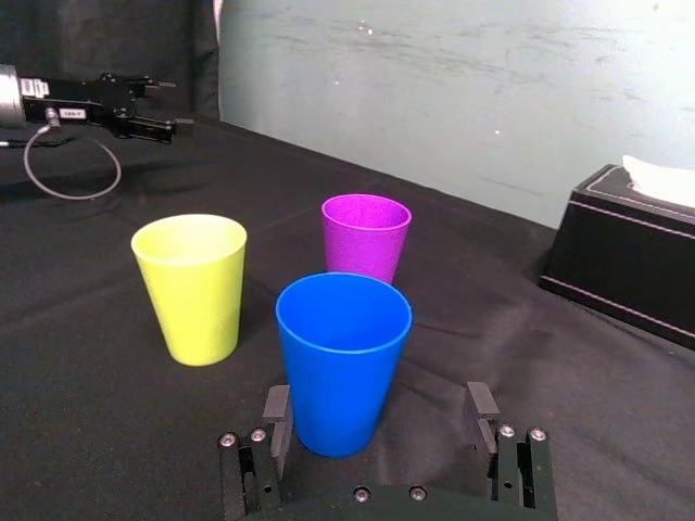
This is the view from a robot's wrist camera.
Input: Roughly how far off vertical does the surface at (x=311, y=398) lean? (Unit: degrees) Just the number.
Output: 9
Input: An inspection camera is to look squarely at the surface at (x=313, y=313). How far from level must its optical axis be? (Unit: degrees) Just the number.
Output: 10
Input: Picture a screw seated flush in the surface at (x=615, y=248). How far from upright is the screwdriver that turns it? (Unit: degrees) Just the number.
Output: 90
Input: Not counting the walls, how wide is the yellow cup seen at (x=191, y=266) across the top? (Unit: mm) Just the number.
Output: 59
